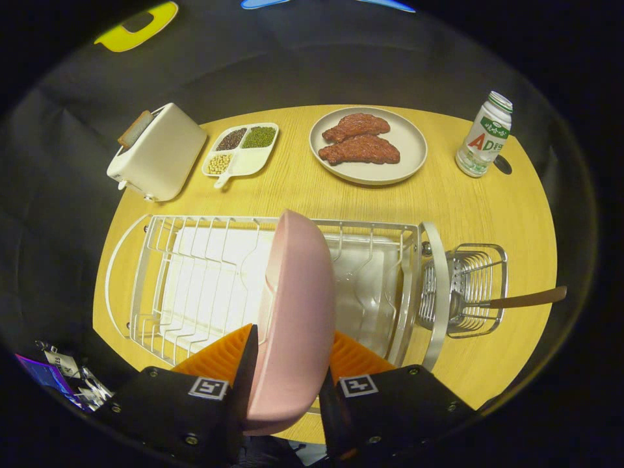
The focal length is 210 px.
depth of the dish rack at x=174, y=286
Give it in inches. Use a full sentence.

The dish rack at x=174, y=286 lies at roughly 11.7 in from the camera.

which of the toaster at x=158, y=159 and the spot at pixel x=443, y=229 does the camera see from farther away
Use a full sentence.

Between the toaster at x=158, y=159 and the spot at pixel x=443, y=229, the object deeper in the scene is the toaster at x=158, y=159.

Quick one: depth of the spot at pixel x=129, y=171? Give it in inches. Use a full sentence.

The range from the camera to the spot at pixel x=129, y=171 is 10.9 in.

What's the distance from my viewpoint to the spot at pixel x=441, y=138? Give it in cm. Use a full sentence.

The estimated depth of the spot at pixel x=441, y=138 from the camera is 31.2 cm.

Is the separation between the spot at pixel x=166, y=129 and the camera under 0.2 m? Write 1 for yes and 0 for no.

0

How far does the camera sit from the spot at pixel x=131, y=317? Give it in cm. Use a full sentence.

The range from the camera to the spot at pixel x=131, y=317 is 21.9 cm.

